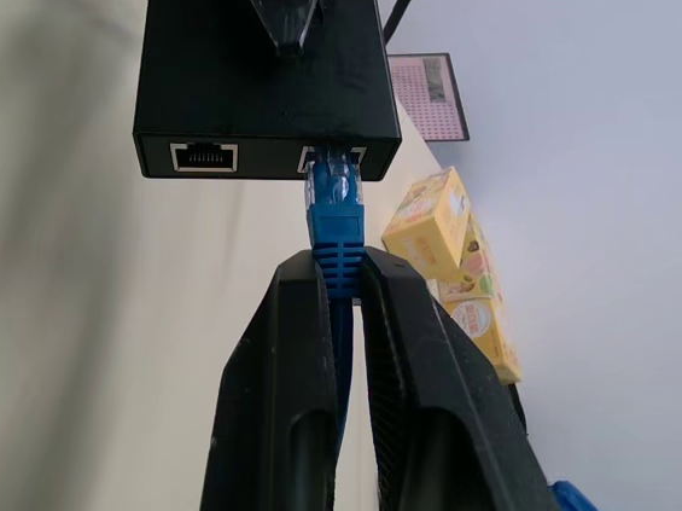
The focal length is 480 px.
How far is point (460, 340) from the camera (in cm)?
7.1
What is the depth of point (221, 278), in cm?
27.1
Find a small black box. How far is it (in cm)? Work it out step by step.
Location: (232, 111)
Opposite edges: (140, 78), (390, 82)
Size in the image = √((390 - 140)² + (82 - 78)²) = 250 px
Physical size ≈ 6.2 cm
Depth = focal length × physical size / size in the image = 480 × 6.2 / 250 = 11.9 cm
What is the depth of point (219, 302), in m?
0.262
